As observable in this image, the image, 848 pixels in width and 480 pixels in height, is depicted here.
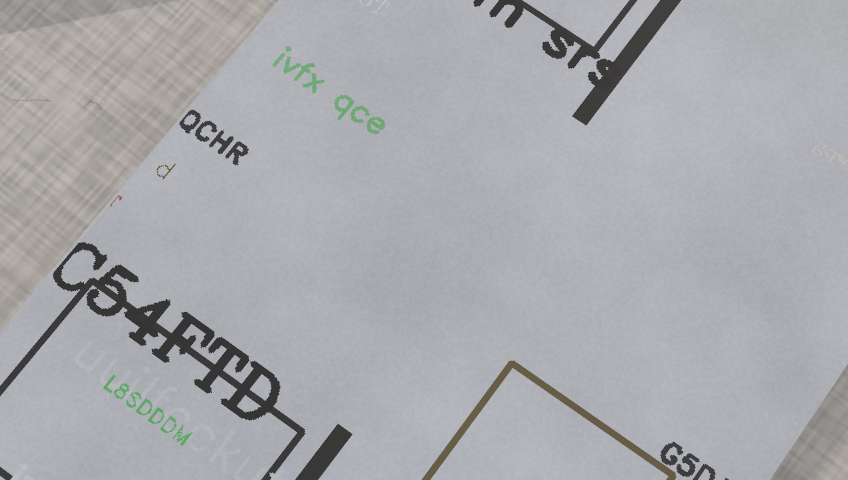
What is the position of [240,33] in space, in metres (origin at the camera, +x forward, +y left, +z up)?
(0.437, 0.042, 0.047)

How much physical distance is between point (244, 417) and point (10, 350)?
0.050m

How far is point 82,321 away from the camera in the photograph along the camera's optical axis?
398mm

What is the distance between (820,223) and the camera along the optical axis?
409 mm

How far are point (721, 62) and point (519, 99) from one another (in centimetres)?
4.5

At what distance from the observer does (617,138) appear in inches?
16.33

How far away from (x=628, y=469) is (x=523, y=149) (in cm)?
7.3

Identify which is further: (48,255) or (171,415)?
(48,255)

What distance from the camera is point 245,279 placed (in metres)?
0.402

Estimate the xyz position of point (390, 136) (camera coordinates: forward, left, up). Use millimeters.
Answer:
(414, 7, 22)

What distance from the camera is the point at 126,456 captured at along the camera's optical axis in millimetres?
389

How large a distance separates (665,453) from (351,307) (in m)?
0.071

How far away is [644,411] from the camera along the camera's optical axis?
39.4 centimetres

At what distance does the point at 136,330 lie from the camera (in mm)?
398

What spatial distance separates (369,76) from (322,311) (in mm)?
54

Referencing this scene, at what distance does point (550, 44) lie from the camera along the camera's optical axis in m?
0.422

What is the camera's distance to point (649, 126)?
416 mm

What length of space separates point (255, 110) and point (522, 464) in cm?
9.6

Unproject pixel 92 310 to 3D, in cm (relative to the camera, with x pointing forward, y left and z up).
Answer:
(39.9, 6.9, -1.5)
